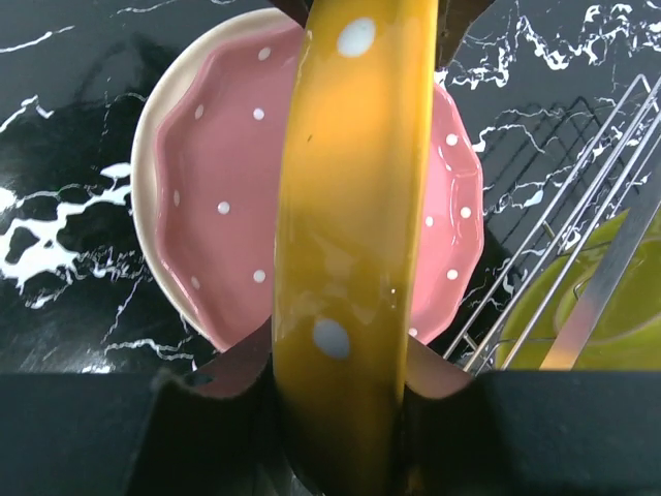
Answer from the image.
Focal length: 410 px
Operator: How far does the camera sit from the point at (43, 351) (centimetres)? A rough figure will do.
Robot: 18
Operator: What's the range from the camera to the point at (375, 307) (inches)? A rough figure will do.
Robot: 3
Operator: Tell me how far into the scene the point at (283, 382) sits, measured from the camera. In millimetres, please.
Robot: 83
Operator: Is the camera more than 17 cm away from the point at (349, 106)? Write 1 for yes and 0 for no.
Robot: 0
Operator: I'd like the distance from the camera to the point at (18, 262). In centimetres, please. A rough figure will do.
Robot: 18
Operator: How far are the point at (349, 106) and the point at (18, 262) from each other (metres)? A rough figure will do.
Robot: 0.18
